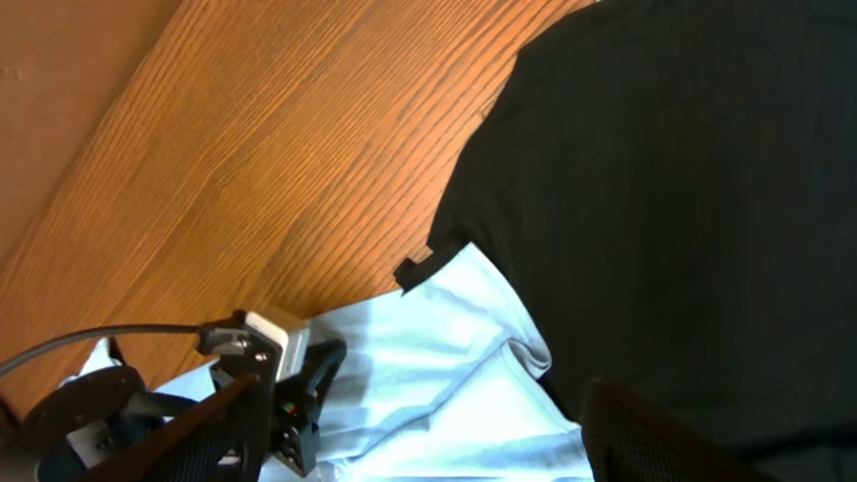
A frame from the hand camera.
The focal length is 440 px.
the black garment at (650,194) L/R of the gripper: right
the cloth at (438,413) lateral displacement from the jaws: 0.011 m right
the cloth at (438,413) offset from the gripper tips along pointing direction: 0.224 m
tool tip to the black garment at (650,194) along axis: 0.247 m
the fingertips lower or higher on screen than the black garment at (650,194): lower
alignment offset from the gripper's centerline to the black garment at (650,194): 0.172 m right and 0.036 m down
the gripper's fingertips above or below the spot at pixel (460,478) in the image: above
